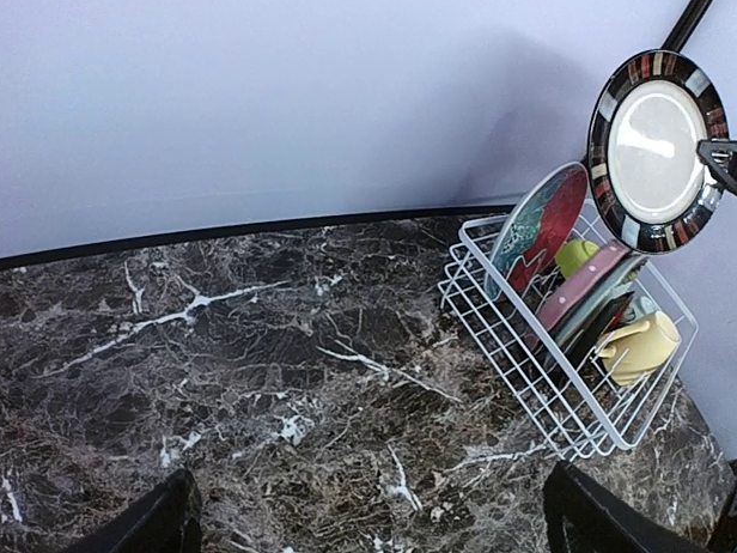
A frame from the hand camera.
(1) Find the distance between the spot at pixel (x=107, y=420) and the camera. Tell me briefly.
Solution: Roughly 29.1 centimeters from the viewpoint.
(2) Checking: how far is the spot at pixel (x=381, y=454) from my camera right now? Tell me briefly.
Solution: Somewhere near 36.5 centimeters.
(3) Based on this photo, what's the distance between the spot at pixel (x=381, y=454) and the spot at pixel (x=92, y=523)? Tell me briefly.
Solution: 26.7 centimeters or so.
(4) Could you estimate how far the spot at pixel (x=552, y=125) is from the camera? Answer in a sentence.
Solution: That's 64.6 centimeters.
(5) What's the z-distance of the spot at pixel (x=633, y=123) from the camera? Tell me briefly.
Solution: Somewhere near 34.9 centimeters.
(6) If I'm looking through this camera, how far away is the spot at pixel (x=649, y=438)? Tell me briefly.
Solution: Roughly 49.5 centimeters from the viewpoint.
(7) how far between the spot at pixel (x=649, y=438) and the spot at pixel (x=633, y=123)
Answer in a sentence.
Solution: I'd say 45.9 centimeters.
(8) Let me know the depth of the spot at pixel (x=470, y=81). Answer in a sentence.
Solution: The spot at pixel (x=470, y=81) sits about 49.3 centimeters away.
